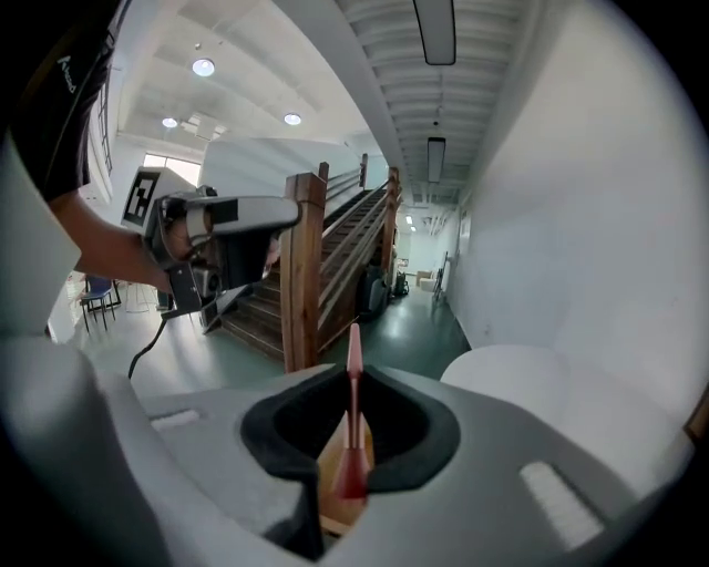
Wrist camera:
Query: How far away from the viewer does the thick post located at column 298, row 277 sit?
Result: 83.9 cm
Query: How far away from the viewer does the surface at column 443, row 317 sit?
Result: 261.5 cm
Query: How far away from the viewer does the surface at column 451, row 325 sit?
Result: 230.9 cm
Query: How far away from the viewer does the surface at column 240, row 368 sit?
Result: 120.8 cm
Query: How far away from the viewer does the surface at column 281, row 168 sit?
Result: 224.2 cm
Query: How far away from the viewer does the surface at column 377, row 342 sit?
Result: 183.6 cm
